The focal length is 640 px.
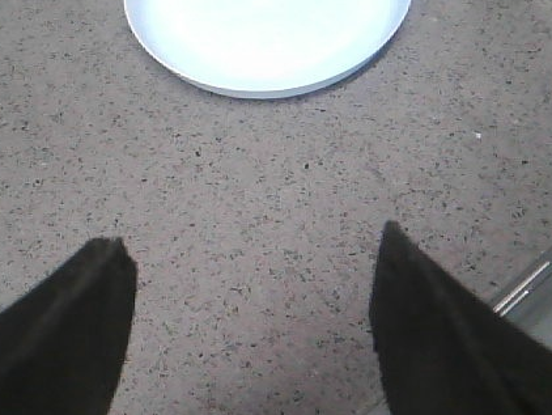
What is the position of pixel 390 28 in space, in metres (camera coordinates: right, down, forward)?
(0.069, -0.108, 0.381)

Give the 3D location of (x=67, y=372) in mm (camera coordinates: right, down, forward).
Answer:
(-29, 23, 92)

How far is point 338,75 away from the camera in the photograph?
36.4 centimetres

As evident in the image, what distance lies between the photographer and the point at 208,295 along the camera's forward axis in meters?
0.322

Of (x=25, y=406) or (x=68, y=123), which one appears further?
(x=68, y=123)

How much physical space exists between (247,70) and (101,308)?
0.294 m

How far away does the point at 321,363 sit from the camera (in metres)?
0.304

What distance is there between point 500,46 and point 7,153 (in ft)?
0.979

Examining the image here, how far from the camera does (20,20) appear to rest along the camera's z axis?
41.7 centimetres

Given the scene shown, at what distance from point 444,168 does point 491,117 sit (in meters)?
0.044

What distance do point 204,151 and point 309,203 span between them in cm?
6.8

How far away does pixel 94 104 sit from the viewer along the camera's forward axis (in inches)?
14.98

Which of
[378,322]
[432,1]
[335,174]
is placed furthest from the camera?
[432,1]

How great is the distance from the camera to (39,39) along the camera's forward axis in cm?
40.8

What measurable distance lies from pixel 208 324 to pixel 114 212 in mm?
82

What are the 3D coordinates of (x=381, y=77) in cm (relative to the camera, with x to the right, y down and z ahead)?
(6.3, -7.7, 37.8)

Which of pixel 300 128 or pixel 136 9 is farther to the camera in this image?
pixel 136 9

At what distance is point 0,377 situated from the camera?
7.4cm

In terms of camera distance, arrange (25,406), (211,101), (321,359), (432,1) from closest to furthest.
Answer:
(25,406) → (321,359) → (211,101) → (432,1)

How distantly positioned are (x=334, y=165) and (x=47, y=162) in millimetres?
163

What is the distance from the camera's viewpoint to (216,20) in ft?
1.316

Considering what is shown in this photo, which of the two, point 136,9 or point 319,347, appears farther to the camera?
point 136,9

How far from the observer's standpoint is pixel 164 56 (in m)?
0.378
